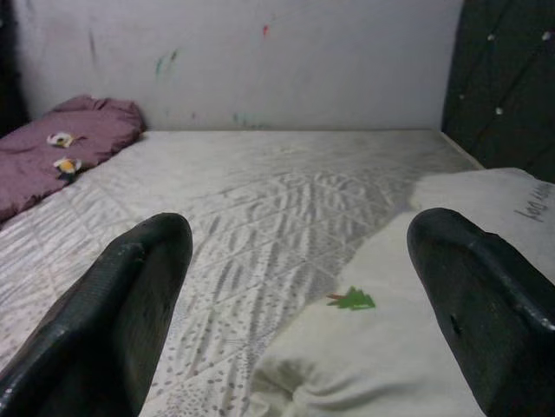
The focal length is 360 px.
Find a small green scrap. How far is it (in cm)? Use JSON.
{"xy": [350, 300], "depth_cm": 36.7}
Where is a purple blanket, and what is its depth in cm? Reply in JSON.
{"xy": [61, 148], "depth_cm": 125.4}
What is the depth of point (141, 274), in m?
0.069
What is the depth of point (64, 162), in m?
1.077
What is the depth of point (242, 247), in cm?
69.8
